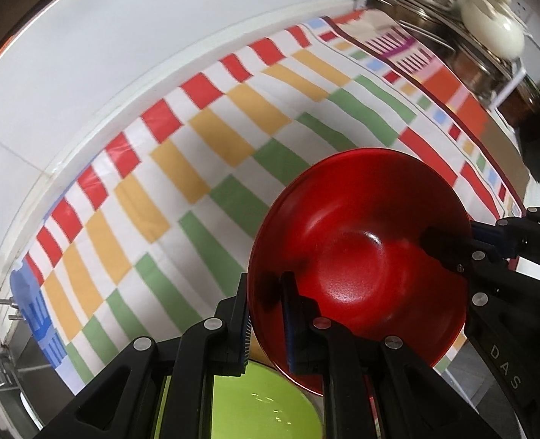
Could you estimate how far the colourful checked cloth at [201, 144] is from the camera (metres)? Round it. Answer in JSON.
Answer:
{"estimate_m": 0.28}
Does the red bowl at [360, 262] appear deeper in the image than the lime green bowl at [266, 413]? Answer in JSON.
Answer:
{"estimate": false}
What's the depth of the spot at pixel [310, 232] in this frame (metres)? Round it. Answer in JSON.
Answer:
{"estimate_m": 0.13}
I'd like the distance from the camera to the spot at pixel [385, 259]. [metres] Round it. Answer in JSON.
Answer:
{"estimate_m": 0.13}
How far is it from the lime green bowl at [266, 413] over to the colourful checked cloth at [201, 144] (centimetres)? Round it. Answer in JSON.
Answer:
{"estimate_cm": 33}
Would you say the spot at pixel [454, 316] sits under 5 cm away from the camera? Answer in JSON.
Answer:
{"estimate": false}
